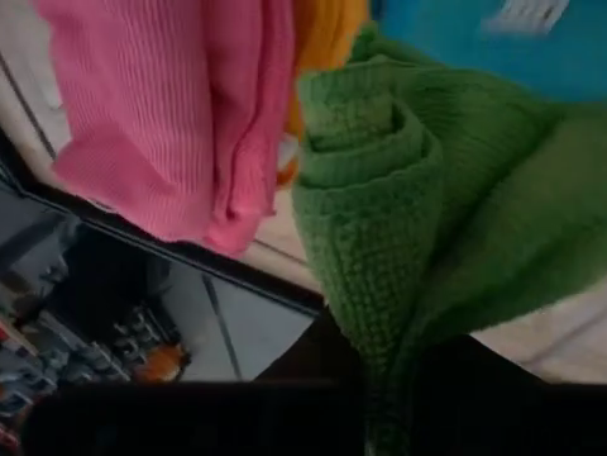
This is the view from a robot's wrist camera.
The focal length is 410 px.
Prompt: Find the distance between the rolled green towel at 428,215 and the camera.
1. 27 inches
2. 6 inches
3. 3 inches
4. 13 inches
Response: 3. 3 inches

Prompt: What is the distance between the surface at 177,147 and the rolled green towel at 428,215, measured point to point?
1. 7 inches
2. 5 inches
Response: 2. 5 inches

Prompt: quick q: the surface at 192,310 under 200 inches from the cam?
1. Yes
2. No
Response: 1. Yes

